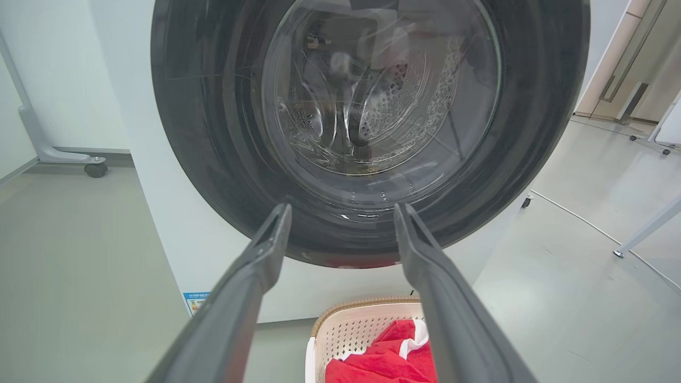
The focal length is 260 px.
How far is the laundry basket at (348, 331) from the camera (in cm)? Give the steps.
Actual size: about 21.4 cm
Opposite edges: (305, 359), (404, 296)
Size in pixels = sqrt((404 - 305)^2 + (359 - 296)^2) = 117 px
Depth = focal length * actual size / size in pixels = 260 * 21.4 / 117 = 47.6 cm
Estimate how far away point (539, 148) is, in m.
0.38
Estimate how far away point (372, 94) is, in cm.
38.5
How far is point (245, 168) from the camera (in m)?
0.37
